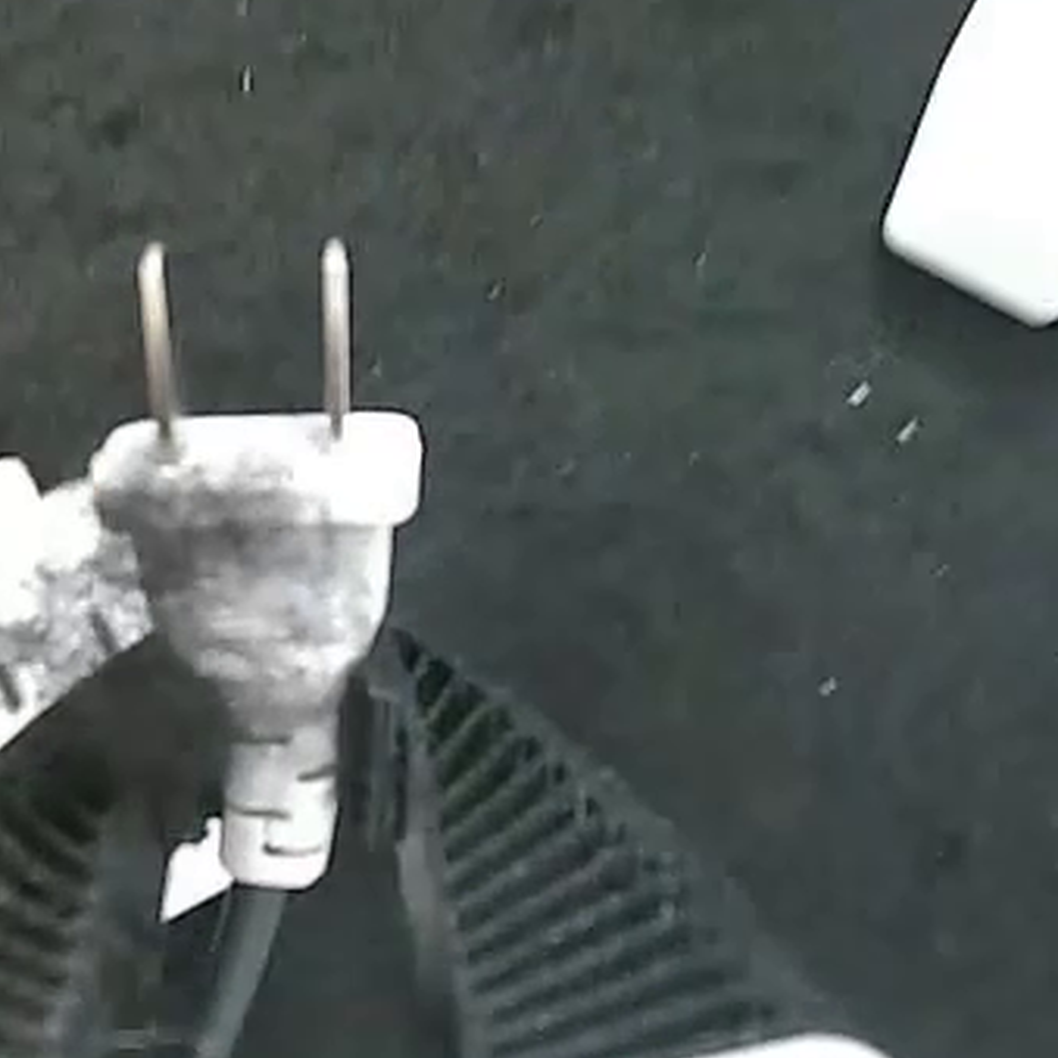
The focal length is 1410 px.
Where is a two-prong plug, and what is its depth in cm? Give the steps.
Position in the image: (257, 519)
Edges: (104, 517), (389, 588)
Span in the image = √((389 − 104)² + (588 − 517)²) = 294 px
Physical span ≈ 2.3 cm
Depth = focal length × physical span ÷ span in the image = 1410 × 2.3 ÷ 294 = 11.0 cm
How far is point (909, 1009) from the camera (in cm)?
19.0
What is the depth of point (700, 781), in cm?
18.9
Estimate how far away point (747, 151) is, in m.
0.202
